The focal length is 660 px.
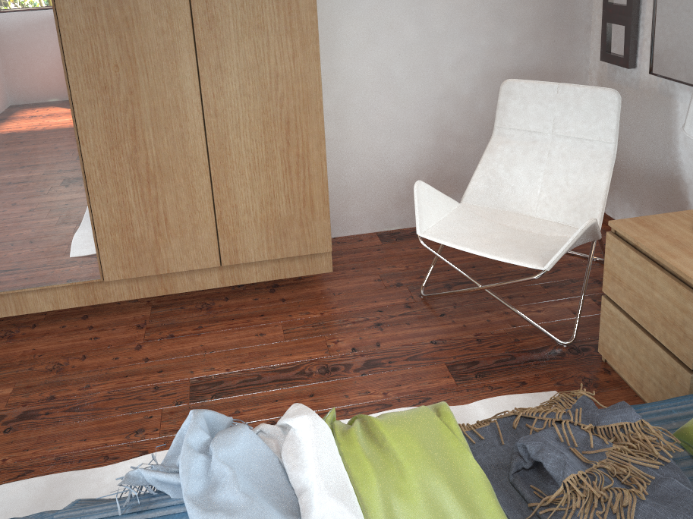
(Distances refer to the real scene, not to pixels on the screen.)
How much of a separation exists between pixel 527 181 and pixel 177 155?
1.42 meters

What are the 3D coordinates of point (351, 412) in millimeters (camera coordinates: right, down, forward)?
(15, 468, 2186)

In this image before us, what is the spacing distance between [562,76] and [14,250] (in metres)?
2.54

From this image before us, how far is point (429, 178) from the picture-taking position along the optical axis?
3.27 m

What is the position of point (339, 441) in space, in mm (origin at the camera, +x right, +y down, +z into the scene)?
(-16, 383, 1508)

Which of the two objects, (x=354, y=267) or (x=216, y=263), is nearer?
(x=216, y=263)

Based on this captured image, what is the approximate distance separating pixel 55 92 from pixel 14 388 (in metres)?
1.03

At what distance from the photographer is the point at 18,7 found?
2055 mm

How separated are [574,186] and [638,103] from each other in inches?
23.1

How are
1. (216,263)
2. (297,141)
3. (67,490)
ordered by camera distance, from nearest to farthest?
(67,490), (297,141), (216,263)

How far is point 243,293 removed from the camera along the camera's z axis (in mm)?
2869

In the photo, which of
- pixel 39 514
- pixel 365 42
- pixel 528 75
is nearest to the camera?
pixel 39 514

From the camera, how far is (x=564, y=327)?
2.54 metres

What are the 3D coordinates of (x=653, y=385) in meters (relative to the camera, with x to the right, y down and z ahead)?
(0.90, 0.36, 2.06)

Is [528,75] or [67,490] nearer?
[67,490]

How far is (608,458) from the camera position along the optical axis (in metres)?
1.47

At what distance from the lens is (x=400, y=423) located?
5.07ft

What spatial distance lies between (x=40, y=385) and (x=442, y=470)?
5.15 ft

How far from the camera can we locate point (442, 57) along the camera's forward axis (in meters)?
3.01

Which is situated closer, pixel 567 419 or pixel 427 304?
pixel 567 419

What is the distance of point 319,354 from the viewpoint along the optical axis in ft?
8.07

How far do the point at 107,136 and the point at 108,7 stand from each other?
0.45 m

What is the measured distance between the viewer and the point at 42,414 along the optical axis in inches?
88.3
